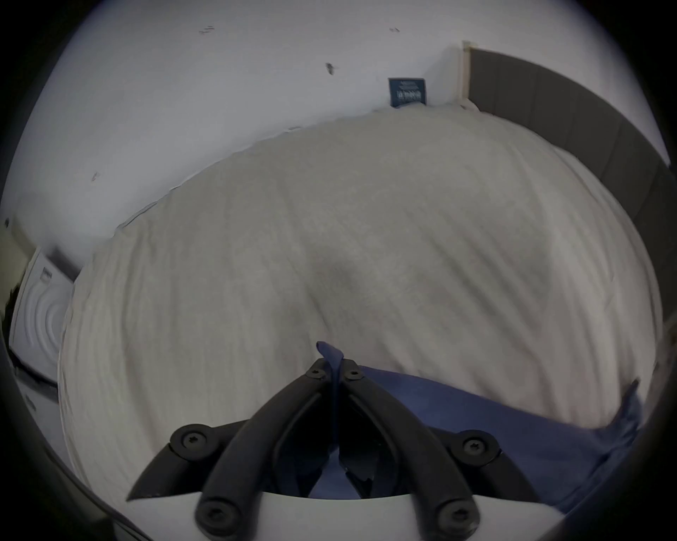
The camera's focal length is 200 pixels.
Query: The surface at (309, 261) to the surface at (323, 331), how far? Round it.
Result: 0.08 m.
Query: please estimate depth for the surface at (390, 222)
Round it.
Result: 0.22 m.
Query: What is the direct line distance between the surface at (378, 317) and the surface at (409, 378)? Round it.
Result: 0.06 m.
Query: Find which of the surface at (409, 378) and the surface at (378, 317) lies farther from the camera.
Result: The surface at (378, 317).
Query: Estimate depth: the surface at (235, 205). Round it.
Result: 0.30 m.
